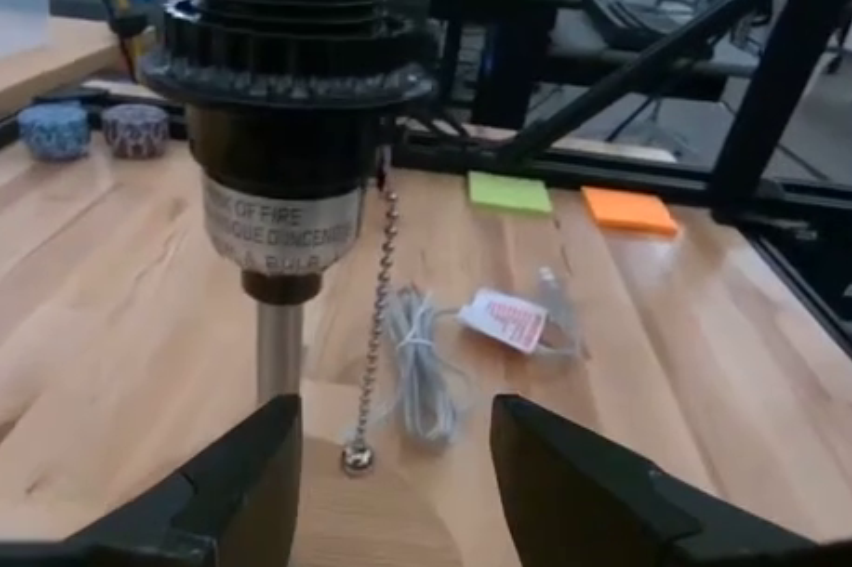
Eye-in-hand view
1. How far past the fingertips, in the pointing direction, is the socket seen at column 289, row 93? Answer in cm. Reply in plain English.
Only counting the approach direction, the socket seen at column 289, row 93 is forward of the fingertip plane by 1.6cm.
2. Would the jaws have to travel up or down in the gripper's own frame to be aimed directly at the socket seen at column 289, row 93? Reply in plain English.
In the gripper's frame, pointing straight at the socket seen at column 289, row 93 requires the gripper to move up.
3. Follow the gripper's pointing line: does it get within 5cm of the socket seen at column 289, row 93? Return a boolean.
false
